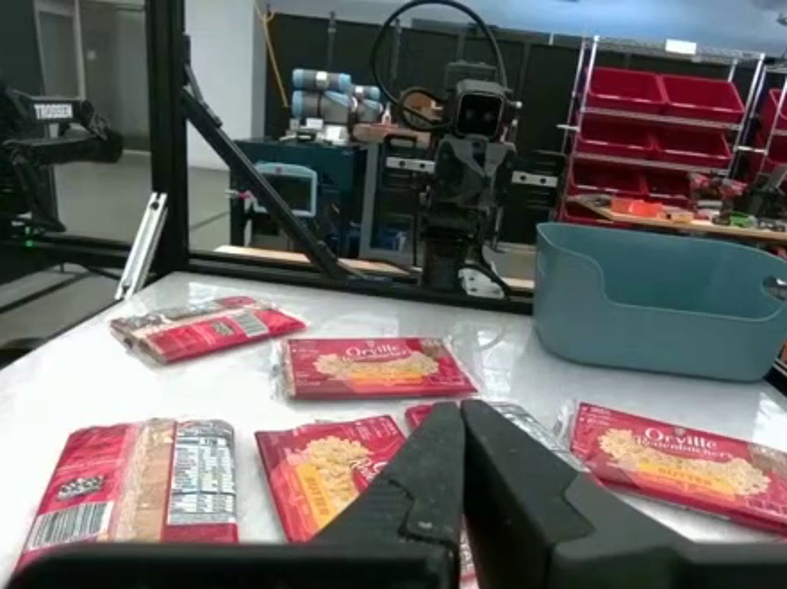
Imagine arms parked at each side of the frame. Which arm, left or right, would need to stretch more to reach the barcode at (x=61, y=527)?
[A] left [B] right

[B]

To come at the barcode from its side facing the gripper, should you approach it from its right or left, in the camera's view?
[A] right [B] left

[A]

